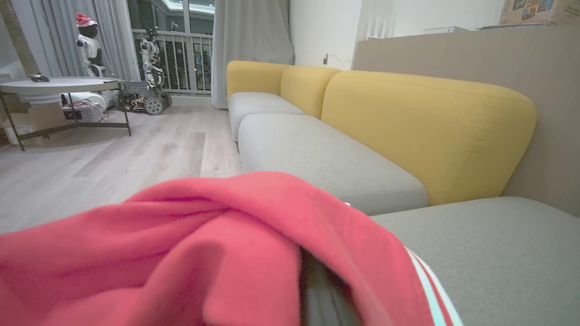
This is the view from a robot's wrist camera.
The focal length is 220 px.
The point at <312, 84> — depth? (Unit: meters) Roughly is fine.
Approx. 1.75 m.
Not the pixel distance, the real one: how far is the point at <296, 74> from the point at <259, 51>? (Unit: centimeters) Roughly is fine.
Approx. 127 cm.
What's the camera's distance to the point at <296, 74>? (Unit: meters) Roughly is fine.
Approx. 2.12 m.
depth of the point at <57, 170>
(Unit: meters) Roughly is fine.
Approx. 1.33 m.
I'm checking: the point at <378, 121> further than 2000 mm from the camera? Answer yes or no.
No.
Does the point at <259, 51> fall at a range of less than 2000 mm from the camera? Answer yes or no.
No.
